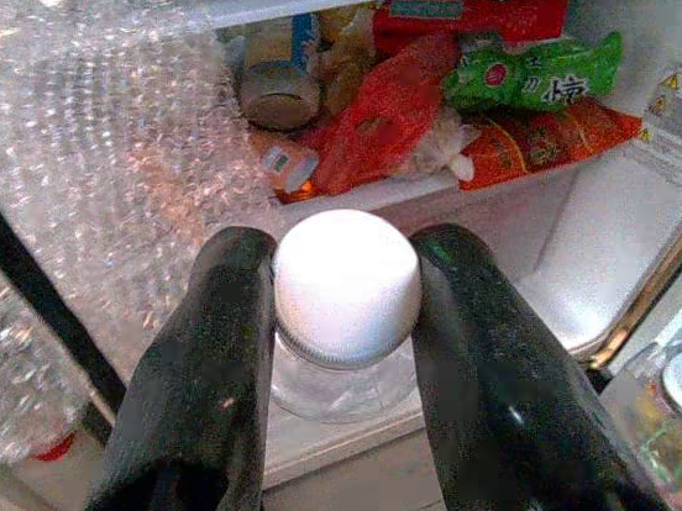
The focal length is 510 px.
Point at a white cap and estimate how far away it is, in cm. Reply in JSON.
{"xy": [347, 278], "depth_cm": 8.7}
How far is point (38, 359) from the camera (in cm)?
18.2
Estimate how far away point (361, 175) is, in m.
0.518
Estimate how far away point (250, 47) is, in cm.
50.4
